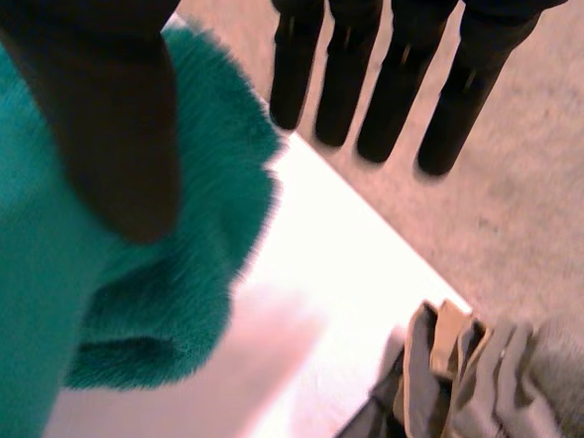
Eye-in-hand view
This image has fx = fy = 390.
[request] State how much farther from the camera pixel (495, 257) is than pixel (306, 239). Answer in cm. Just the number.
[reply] 12.4
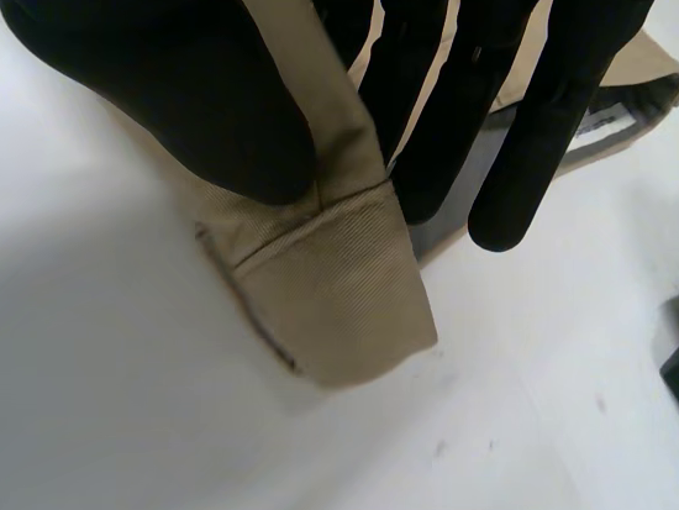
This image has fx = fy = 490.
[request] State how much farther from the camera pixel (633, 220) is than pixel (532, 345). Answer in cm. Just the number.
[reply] 7.2
